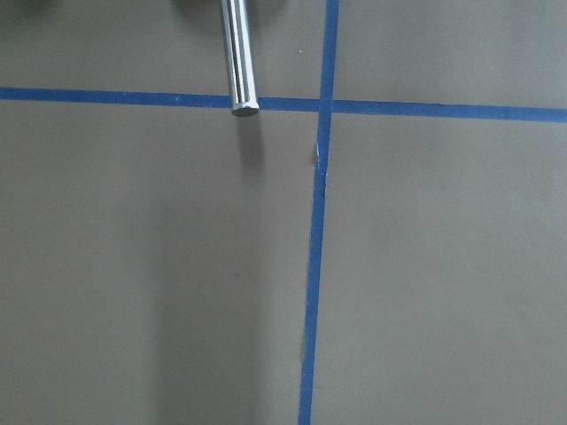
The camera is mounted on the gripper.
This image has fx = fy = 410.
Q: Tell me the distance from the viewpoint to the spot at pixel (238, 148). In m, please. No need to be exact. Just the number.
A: 0.33
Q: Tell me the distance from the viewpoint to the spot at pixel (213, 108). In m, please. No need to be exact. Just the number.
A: 0.33
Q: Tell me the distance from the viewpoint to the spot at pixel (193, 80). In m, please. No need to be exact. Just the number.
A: 0.33
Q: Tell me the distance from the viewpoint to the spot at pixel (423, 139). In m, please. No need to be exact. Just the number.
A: 0.32
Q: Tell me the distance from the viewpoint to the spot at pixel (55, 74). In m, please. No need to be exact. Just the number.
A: 0.33
